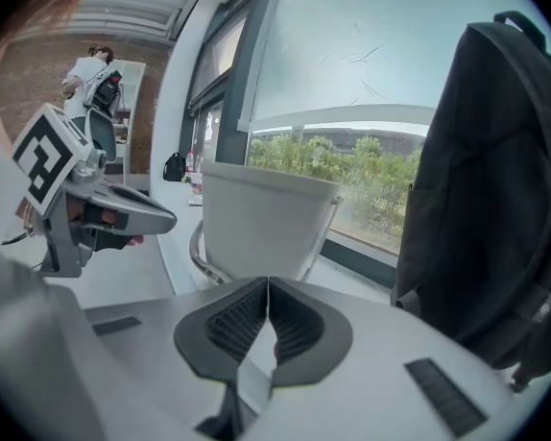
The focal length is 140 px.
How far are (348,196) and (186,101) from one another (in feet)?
5.042

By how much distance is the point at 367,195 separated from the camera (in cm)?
34.6

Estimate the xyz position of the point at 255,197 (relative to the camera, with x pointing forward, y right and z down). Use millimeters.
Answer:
(126, -17, -20)

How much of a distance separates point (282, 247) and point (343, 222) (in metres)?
0.330

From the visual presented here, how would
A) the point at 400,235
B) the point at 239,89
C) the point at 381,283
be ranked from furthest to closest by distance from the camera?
the point at 239,89
the point at 400,235
the point at 381,283

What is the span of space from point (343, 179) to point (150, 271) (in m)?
0.959

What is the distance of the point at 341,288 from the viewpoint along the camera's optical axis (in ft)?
0.846

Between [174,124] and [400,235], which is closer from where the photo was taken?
[400,235]

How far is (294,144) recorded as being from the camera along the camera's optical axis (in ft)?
1.546

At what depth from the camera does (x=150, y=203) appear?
0.483 ft

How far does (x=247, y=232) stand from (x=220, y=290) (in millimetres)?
61

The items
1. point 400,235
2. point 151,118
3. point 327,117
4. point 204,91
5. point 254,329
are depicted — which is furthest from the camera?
point 151,118

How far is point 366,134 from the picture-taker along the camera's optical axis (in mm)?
311

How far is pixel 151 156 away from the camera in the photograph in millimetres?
951

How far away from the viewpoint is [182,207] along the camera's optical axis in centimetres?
53.6

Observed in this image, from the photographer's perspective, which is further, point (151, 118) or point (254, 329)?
point (151, 118)

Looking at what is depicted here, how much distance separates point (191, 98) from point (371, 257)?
64.23 inches

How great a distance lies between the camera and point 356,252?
0.295m

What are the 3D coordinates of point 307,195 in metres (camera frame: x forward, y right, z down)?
(0.121, 0.028, -0.021)

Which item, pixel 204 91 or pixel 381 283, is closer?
pixel 381 283

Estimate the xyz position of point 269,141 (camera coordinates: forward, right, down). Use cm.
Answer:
(53.5, -2.4, -31.8)

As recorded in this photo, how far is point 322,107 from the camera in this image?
347 mm

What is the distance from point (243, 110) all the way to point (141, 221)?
0.635m
